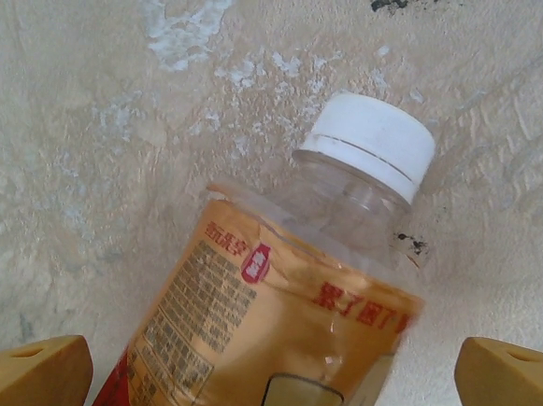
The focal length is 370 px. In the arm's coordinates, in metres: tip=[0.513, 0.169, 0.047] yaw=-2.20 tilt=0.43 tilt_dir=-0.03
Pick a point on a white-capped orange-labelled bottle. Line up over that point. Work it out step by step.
White-capped orange-labelled bottle: pixel (282, 327)
Going straight down, the gripper lands at: (273, 354)
Offset right in the picture ≈ 0.008 m
Offset up in the picture ≈ 0.018 m
Picture right, in the arm's axes = (cos(yaw), sin(yaw)) = (cos(-2.20), sin(-2.20)) = (-0.589, -0.808)
Picture up, in the arm's axes = (-sin(yaw), cos(yaw)) = (0.808, -0.589)
Move = offset right · picture right + offset up · picture up = 0.008 · (-0.589, -0.808) + 0.018 · (0.808, -0.589) = (0.010, -0.017) m
New position = tip + move = (0.513, 0.169) + (0.010, -0.017) = (0.523, 0.152) m
Distance to move = √(0.010² + (-0.017)²) = 0.01972 m
Lined up before moving (within 0.02 m)? 0.01972 < 0.02, so yes
